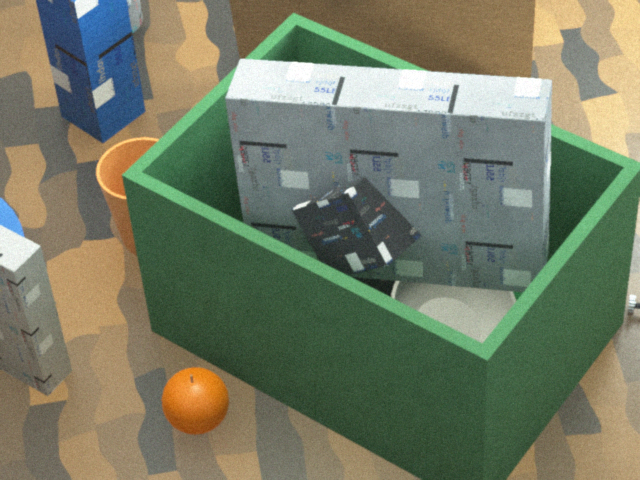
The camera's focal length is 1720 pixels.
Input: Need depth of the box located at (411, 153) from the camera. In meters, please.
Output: ~1.42 metres
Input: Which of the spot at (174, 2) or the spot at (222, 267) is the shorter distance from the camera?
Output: The spot at (222, 267)
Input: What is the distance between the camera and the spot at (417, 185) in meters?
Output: ~1.44 metres
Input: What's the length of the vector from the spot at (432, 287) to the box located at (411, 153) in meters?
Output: ~0.19 metres
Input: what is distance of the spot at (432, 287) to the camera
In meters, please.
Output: ~1.57 metres
